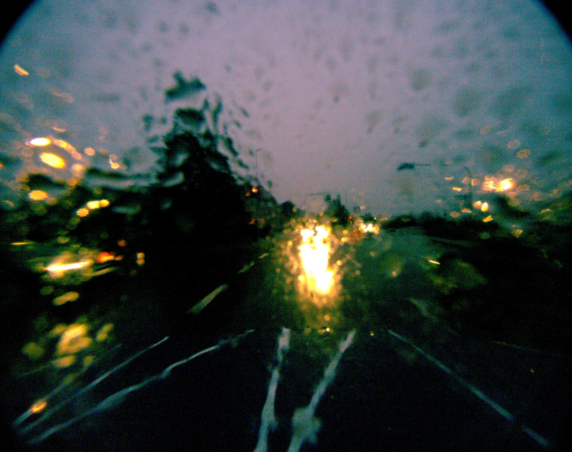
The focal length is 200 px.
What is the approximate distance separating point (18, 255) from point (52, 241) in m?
29.0

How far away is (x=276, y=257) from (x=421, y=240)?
15.8 metres

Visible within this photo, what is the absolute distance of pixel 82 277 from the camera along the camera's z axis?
15.8 feet

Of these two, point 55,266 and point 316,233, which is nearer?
point 55,266

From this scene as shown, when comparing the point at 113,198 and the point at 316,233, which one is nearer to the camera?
the point at 316,233

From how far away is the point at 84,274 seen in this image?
4.99 meters

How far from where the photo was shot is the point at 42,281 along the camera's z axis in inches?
172

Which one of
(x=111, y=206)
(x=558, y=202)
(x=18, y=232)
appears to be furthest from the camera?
(x=558, y=202)

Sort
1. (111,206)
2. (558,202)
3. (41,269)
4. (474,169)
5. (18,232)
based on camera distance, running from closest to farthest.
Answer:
1. (41,269)
2. (474,169)
3. (111,206)
4. (18,232)
5. (558,202)

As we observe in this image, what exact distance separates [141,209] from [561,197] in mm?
66060

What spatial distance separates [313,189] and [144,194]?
107 ft

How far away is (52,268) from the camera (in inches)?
178

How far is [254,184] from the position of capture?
41.9 meters

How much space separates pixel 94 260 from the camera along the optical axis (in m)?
5.51

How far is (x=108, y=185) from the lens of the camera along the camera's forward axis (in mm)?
37930

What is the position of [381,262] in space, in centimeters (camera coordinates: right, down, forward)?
(401, 143, 849)

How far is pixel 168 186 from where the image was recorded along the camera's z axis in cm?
1569

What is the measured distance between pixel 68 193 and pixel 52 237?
8.42 metres

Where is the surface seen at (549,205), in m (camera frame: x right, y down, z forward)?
(45.11, -3.88, 34.59)

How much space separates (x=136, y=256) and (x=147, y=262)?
2.48 meters

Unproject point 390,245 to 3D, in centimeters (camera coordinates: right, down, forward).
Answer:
(738, 124, 1441)

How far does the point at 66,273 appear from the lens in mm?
4665
